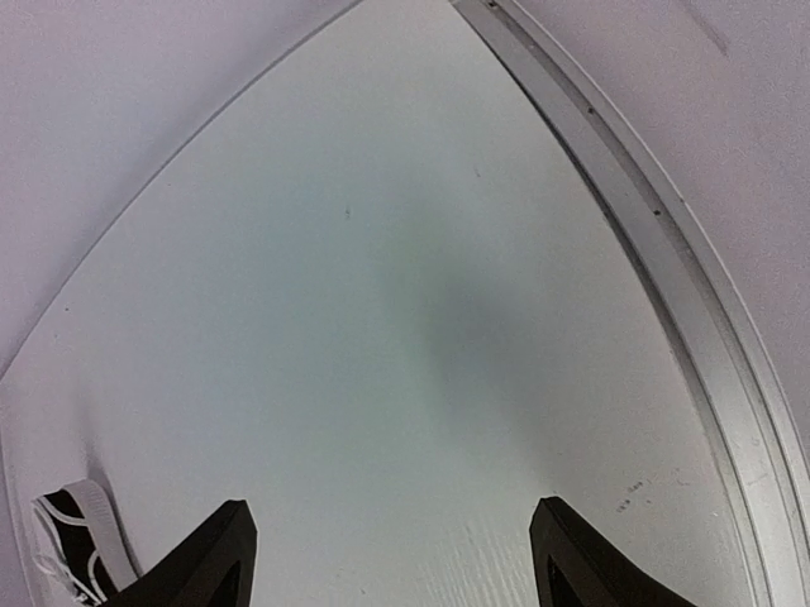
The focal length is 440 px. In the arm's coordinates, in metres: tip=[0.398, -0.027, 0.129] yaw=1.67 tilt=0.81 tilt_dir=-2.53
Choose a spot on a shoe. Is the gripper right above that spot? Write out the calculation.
Shoe: at (91, 563)
Spot straight below the gripper: (514, 453)
Gap right in the picture ≈ -0.382 m
Gap up in the picture ≈ -0.146 m
Picture right, in the arm's axes = (cos(yaw), sin(yaw)) = (cos(1.67), sin(1.67)) = (-0.099, 0.995)
Picture up, in the arm's axes = (-sin(yaw), cos(yaw)) = (-0.995, -0.099)
Move = gap right × picture right + gap up × picture up = -0.382 × (-0.099, 0.995) + (-0.146) × (-0.995, -0.099) = (0.183, -0.366) m
Target = tip + move = (0.398, -0.027) + (0.183, -0.366) = (0.581, -0.393) m
Distance to move = √(0.183² + (-0.366)²) = 0.409 m
Lined up (within 0.02 m)? 0.409 ≥ 0.02, so no
